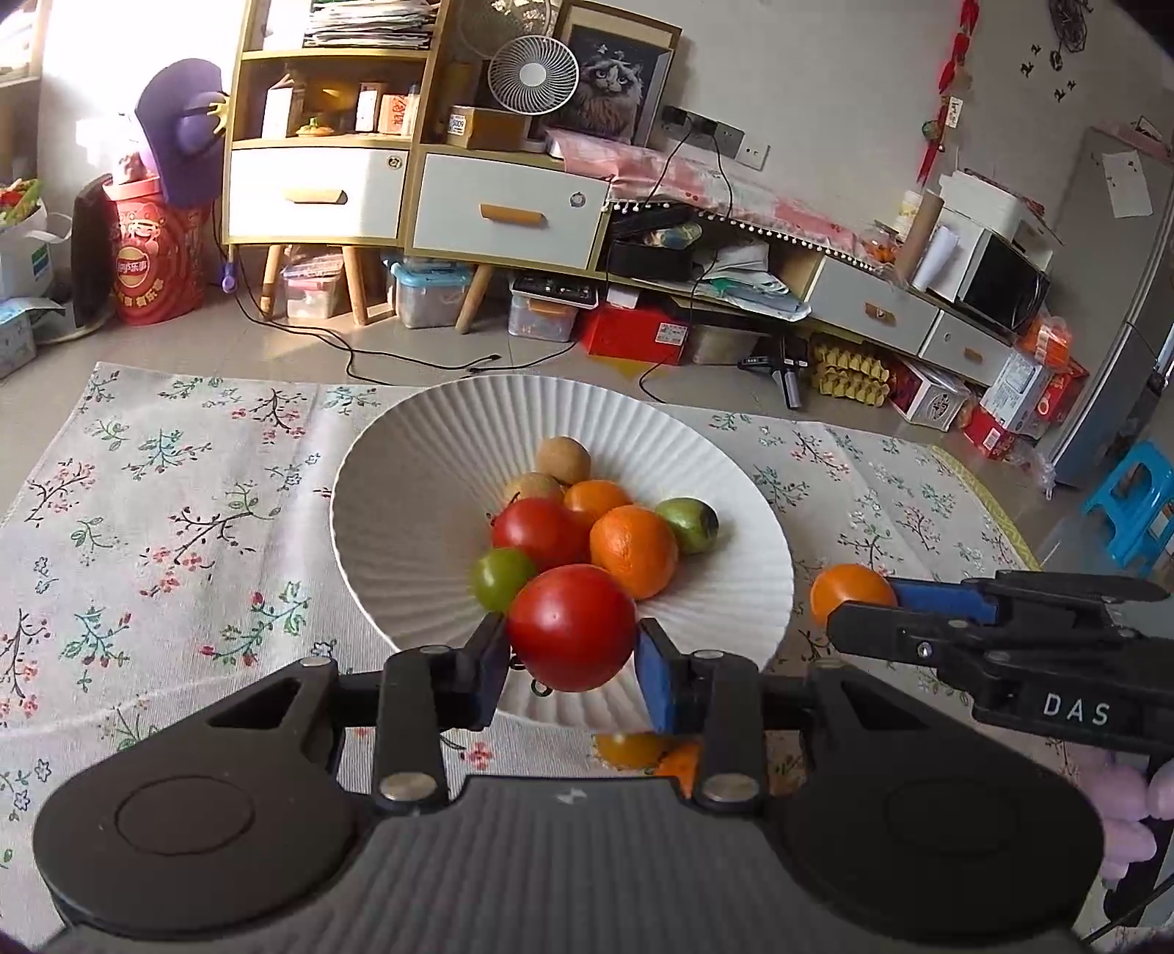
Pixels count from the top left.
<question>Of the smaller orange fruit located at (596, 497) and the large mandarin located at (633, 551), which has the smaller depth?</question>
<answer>large mandarin</answer>
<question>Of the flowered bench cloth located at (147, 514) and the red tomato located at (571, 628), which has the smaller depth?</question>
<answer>red tomato</answer>
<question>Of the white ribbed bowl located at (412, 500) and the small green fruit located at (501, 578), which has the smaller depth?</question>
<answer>small green fruit</answer>
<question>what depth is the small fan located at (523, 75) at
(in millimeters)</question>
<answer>848</answer>
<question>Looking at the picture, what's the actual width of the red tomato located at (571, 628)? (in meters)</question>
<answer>0.034</answer>
